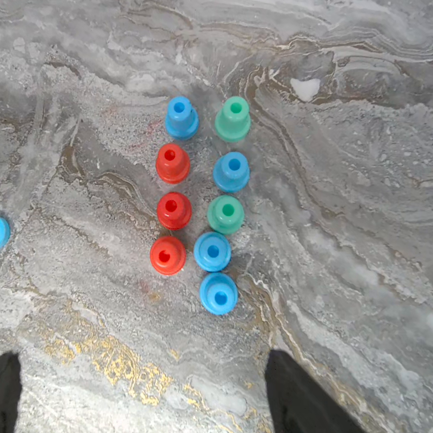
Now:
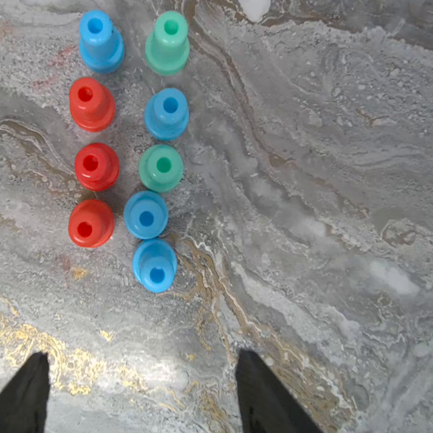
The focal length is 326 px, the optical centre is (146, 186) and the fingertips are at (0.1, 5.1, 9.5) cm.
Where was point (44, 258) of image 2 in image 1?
[127, 281]
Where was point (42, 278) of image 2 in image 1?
[125, 298]
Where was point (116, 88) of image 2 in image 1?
[191, 151]
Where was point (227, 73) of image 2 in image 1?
[282, 141]
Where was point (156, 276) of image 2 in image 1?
[220, 300]
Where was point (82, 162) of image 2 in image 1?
[164, 205]
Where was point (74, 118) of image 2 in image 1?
[158, 173]
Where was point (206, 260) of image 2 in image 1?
[264, 296]
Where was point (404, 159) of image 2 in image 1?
out of view
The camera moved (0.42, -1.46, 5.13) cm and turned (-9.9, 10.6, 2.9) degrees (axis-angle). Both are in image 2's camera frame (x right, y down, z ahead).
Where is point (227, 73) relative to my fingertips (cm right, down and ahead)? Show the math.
Same point in image 1: (282, 141)
Lens distortion: small
Without the rotation = (282, 141) rotated by (9.9, -10.6, -2.9) degrees = (216, 81)
Shift in x = 216 - 227 = -11 px
Pixels from centre = 216 - 146 = 70 px
Depth = (focal length * move right - pixels from centre * move ahead) / shift = (326 * 0.42 - 70 * 5.13) / (-11) = (136.92 - 359.1) / (-11) = -222.18 / (-11) = 20.2 cm
Right of the camera: about 5.0 cm
Down from the camera: about -6.5 cm
From the fingertips = (right, down, depth) - fingertips = (5.0, -6.5, 20.2) - (0.1, 5.1, 9.5) = (4.9, -11.6, 10.7) cm
Between the fingers? no
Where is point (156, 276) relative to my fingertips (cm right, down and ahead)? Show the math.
Same point in image 1: (220, 300)
Lens distortion: small, but non-square pixels can throw off triangulation
Depth by eye: about 16.7 cm
Right of the camera: about 0.6 cm
Down from the camera: about 4.3 cm
From the fingertips = (right, down, depth) - fingertips = (0.6, 4.3, 16.7) - (0.1, 5.1, 9.5) = (0.5, -0.8, 7.2) cm
Between the fingers? no
